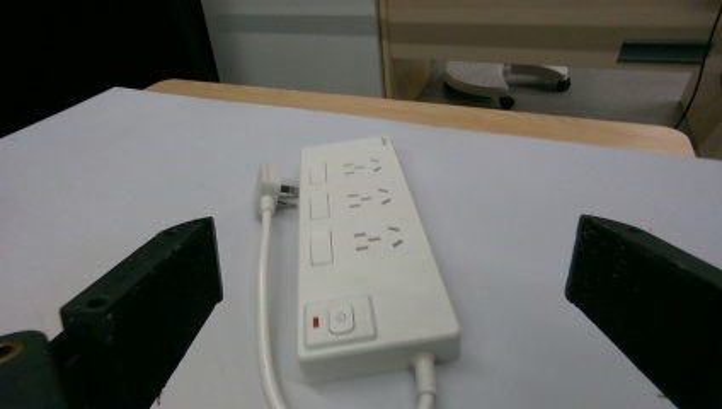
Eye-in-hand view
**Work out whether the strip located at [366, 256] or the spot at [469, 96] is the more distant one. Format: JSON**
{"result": "spot at [469, 96]"}

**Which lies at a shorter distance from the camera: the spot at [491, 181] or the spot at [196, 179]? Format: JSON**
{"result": "spot at [491, 181]"}

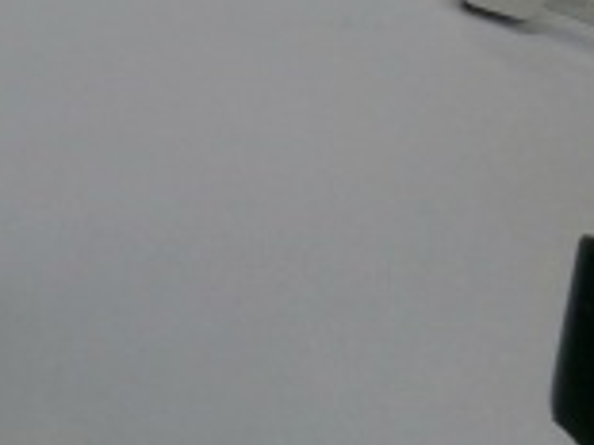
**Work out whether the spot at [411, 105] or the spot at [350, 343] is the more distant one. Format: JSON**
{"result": "spot at [411, 105]"}

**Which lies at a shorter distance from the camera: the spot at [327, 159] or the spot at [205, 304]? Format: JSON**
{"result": "spot at [205, 304]"}

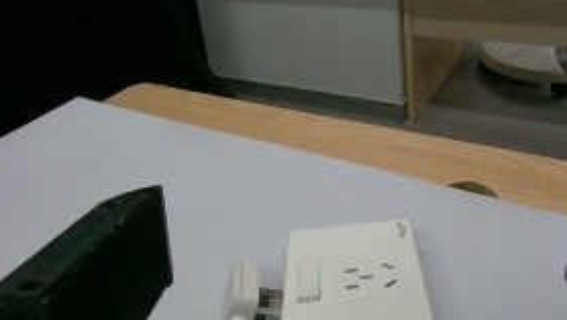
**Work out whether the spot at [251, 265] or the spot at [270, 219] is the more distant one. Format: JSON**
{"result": "spot at [270, 219]"}

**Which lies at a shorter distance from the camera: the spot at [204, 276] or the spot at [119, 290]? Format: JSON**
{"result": "spot at [119, 290]"}

